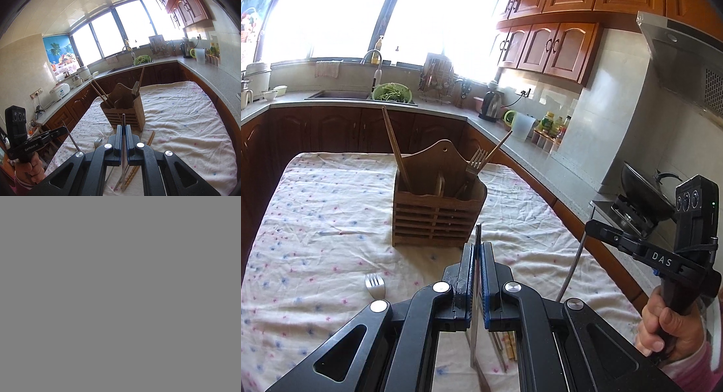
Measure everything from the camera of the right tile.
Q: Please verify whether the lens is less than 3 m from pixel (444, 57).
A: Yes.
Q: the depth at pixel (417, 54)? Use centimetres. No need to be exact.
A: About 147 cm.
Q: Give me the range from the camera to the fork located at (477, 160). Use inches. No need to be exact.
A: About 14 in.
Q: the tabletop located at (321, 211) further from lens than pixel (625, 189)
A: No.
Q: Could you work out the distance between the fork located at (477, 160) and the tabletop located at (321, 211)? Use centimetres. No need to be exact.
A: About 34 cm.
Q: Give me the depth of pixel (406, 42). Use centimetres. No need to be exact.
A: About 137 cm.
